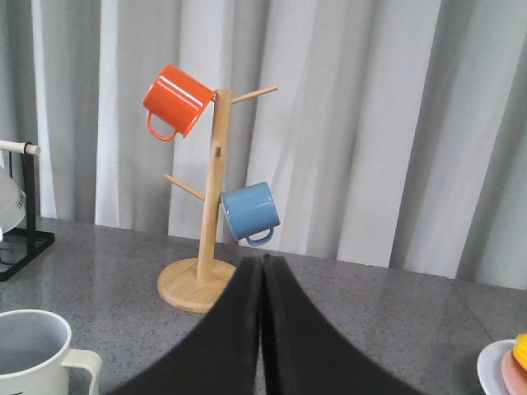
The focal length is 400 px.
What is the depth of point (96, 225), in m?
0.748
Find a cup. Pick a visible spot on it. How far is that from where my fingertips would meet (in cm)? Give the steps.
Where the fingertips would meet: pixel (268, 298), depth ≈ 11.7 cm
Cup: pixel (176, 98), depth ≈ 50.5 cm
Forward = object depth - fingertip depth = 50.5 - 11.7 = 38.8 cm
Right of the fingertips ≈ -11.3 cm
Down from the fingertips ≈ -14.5 cm
Distance = √(forward² + right² + down²) = √(38.8² + (-11.3)² + (-14.5)²) = 42.9 cm
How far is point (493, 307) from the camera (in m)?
0.653
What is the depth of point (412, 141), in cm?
65.2
